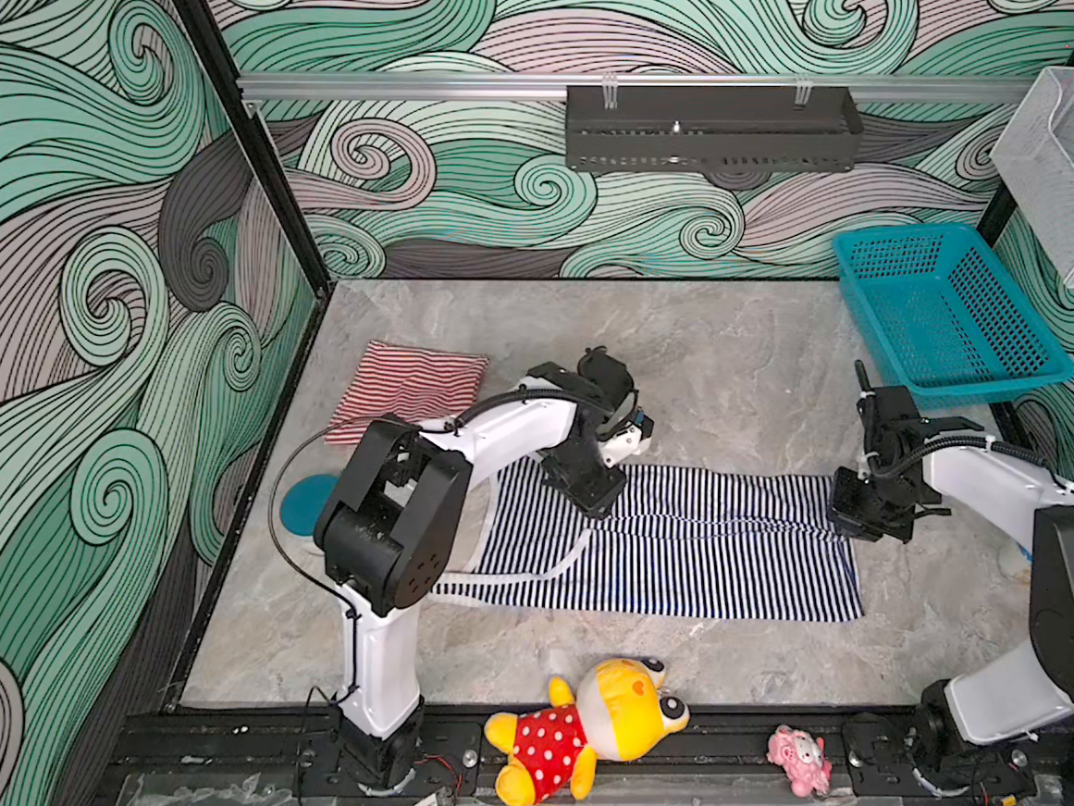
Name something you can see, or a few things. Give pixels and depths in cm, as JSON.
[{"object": "small pink plush toy", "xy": [801, 755], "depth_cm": 71.9}, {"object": "black perforated metal shelf", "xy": [621, 128], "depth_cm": 97.0}, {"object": "yellow plush toy red dress", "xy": [624, 705], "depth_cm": 72.1}]
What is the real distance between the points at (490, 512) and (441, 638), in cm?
17.2
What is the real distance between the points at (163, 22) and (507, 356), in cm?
64.6
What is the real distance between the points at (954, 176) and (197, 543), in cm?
127.1
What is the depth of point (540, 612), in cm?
85.6
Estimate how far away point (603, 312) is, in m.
1.195
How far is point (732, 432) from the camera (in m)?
1.033
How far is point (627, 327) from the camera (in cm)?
116.7
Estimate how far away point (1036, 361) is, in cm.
102.7
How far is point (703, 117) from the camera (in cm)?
97.2
